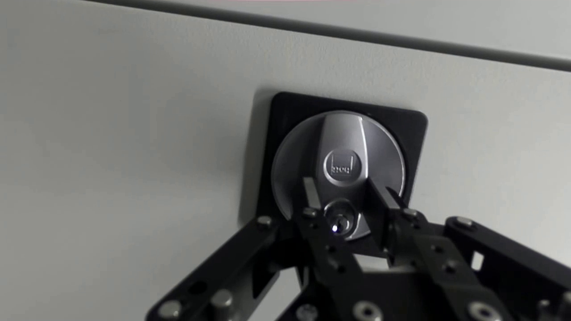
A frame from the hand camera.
Input: Find the distance between the keyhole located at [339, 223] and the camera. Answer in centimetres.
Output: Roughly 15.9 cm
Input: How far away from the viewer does the round grey metal knob located at [341, 134] sit, in centimetres?
Output: Roughly 16.2 cm
Input: Distance of the light grey cabinet door located at [134, 134] from the lens, in centimetres?
Output: Roughly 17.5 cm
Input: distance camera the black square plate located at [290, 104]
Answer in centimetres.
Output: Roughly 16.6 cm
